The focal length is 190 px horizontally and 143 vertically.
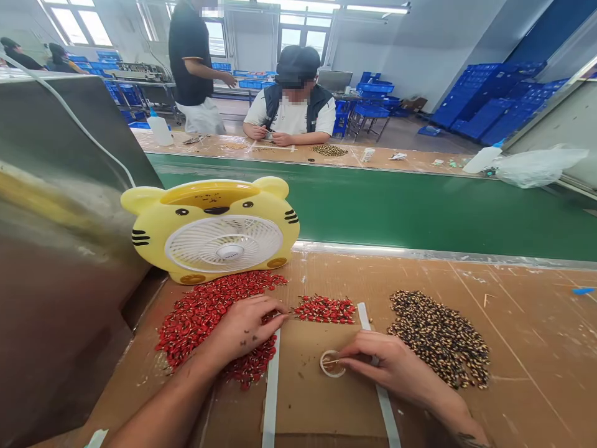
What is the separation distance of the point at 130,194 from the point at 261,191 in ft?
0.50

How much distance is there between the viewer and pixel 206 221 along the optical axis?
258 mm

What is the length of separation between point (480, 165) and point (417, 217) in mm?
467

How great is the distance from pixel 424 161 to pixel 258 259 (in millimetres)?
1233

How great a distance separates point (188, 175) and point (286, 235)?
656 millimetres

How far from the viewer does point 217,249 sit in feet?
0.99

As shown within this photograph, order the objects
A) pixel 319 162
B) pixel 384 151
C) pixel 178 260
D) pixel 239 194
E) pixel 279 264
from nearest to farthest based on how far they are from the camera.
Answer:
1. pixel 239 194
2. pixel 178 260
3. pixel 279 264
4. pixel 319 162
5. pixel 384 151

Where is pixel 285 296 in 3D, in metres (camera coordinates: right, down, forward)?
(-0.029, 0.197, 0.402)

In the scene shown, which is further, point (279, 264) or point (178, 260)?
point (279, 264)

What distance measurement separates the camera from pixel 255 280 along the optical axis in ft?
1.34

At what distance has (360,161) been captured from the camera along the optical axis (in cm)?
103.2

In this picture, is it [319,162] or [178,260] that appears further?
[319,162]

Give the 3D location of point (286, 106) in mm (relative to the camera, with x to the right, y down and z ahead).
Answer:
(-73, -909, 1133)

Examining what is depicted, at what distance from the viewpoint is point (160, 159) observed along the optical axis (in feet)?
2.84

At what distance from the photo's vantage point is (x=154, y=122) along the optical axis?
0.84m

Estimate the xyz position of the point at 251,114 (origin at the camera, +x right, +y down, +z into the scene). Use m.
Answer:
(-0.298, -0.898, 1.186)

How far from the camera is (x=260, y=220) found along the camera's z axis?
11.43 inches

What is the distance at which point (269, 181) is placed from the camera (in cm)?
25.7

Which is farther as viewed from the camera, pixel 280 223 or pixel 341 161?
pixel 341 161

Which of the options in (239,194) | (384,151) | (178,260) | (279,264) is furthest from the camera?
(384,151)

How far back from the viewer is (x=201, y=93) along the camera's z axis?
120.7 cm

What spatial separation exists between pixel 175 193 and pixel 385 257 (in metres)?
0.50

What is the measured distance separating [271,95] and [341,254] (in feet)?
4.06
